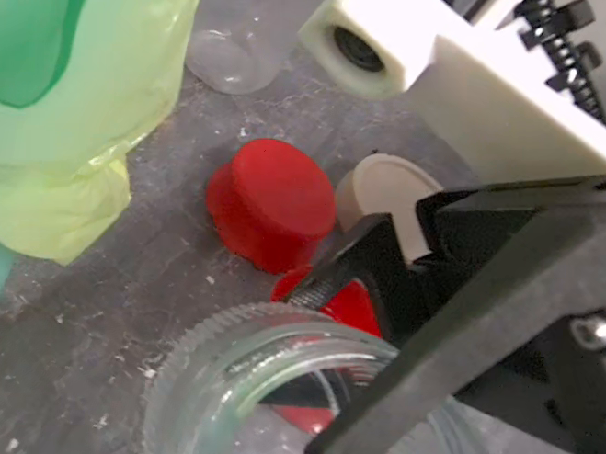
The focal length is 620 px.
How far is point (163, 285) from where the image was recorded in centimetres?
31.3

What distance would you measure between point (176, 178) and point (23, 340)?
13.4 centimetres

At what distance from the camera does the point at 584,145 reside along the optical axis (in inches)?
7.53

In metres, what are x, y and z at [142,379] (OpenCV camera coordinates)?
(-0.073, 0.066, 0.280)

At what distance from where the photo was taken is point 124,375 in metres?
0.28

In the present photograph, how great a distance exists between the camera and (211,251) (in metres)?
0.34

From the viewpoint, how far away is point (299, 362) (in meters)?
0.17

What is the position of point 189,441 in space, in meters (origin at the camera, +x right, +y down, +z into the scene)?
(-0.029, 0.050, 0.157)

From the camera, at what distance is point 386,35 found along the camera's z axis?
0.18 m

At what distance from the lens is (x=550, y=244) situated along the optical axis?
0.16m

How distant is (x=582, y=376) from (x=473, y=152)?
7.8cm

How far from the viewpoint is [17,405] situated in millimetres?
240

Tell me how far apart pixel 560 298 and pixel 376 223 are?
8.5 cm

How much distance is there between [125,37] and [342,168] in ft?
1.11

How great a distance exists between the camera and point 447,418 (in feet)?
0.56

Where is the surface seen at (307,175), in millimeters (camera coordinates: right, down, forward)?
(-1, -28, 371)
